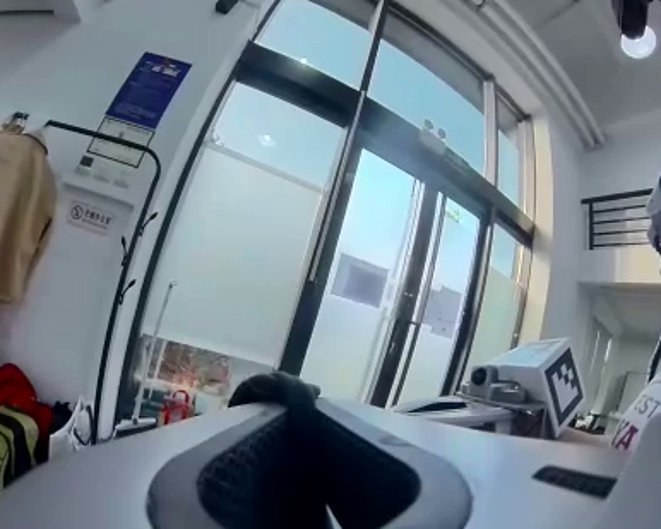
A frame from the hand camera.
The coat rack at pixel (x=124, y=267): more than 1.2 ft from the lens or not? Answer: yes
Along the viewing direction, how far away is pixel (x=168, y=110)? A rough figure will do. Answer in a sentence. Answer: The distance between the camera and pixel (x=168, y=110) comes out to 4 ft.
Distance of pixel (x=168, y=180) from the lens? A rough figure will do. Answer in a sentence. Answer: The distance between the camera and pixel (x=168, y=180) comes out to 4 ft.
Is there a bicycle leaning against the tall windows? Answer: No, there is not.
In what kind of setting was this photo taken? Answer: It was taken indoors, in a bright, white-walled room with a high ceiling and tall glass doors and windows.
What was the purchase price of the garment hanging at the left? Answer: The purchase price cannot be determined from the photo.
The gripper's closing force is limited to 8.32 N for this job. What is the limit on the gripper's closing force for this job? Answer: The gripper's closing force is limited to 8.32 N.
